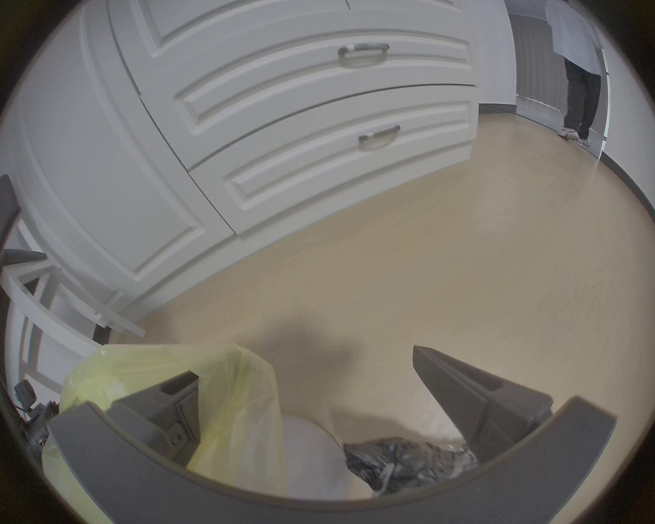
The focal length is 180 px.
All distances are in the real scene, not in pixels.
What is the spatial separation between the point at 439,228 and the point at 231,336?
500 millimetres

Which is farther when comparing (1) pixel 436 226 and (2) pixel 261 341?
(1) pixel 436 226

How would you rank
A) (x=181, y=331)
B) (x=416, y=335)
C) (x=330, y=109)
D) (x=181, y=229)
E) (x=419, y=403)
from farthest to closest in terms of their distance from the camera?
1. (x=181, y=331)
2. (x=181, y=229)
3. (x=330, y=109)
4. (x=416, y=335)
5. (x=419, y=403)

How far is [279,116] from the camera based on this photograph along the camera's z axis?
0.856ft

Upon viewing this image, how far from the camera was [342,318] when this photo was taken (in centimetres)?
29.1

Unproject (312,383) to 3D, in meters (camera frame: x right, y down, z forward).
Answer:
(-0.023, 0.186, 0.240)

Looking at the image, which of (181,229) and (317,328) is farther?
(181,229)

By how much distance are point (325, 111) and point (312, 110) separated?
27 mm

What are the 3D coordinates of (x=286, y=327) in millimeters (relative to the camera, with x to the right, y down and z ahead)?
(-74, 120, 310)

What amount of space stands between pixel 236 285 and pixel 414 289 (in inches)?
15.66

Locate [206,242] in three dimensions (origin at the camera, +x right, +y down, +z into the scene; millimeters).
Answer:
(-297, -47, 381)

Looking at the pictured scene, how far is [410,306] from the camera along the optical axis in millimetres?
269

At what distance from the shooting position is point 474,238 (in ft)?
0.99

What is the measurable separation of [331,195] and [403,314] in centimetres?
31.7

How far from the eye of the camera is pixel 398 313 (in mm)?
267

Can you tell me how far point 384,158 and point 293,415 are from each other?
552 mm

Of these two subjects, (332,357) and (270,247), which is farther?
(270,247)

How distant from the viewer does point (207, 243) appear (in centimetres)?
38.3

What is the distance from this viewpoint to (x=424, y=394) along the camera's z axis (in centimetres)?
18.6

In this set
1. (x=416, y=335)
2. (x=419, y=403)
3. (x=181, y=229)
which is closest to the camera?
(x=419, y=403)

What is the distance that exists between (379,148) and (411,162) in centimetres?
12.7

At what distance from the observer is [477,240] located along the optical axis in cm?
29.7

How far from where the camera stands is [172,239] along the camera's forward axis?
338 mm
